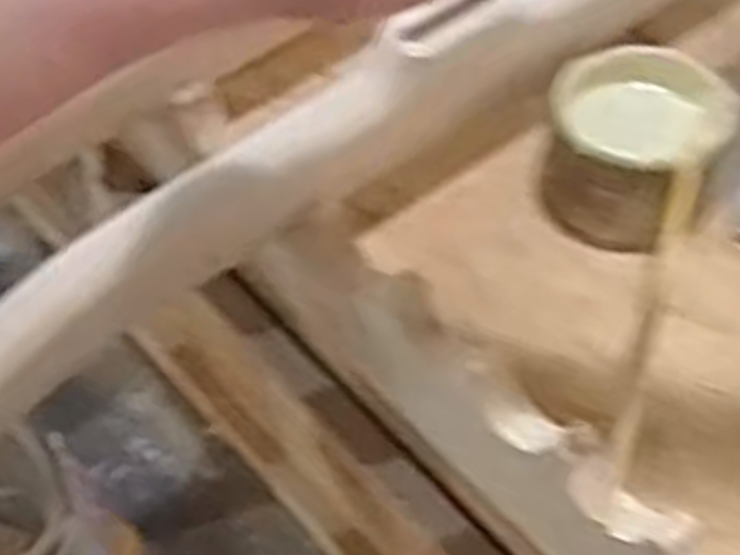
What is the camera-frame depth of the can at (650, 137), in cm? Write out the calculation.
Edge pixels: (637, 44), (637, 256)
Actual size across the line of sight ≈ 9.8 cm
Size in pixels = 256 - 44 = 212 px
Focal length ≈ 1290 px
Distance = focal length × actual size / size in pixels = 1290 × 9.8 / 212 = 59.6 cm
